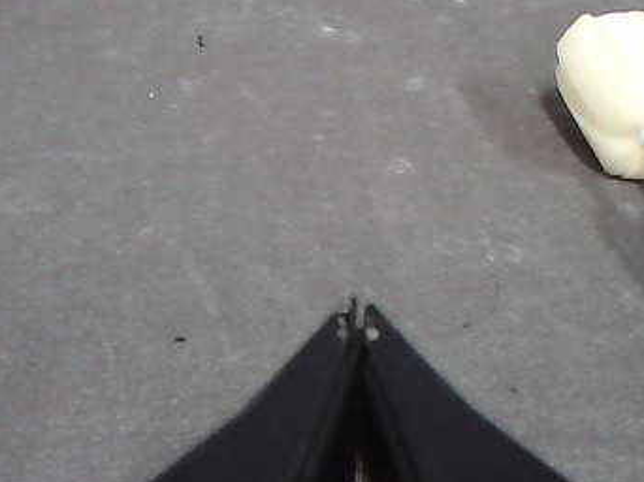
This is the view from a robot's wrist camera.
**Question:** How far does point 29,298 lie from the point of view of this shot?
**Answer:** 12.3 in.

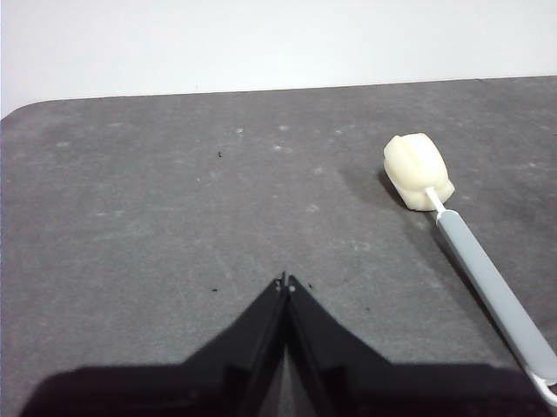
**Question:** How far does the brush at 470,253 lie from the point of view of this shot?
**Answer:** 11.7 in.

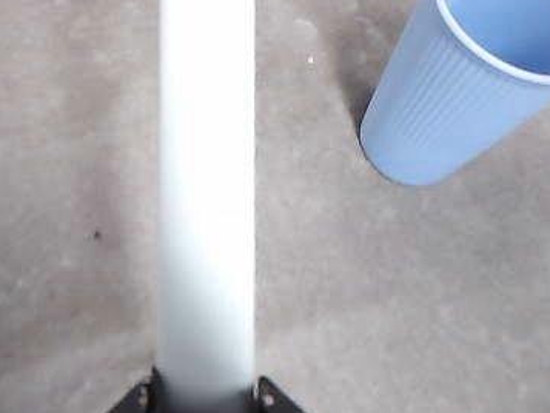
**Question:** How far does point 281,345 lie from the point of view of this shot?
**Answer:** 12.7 in.

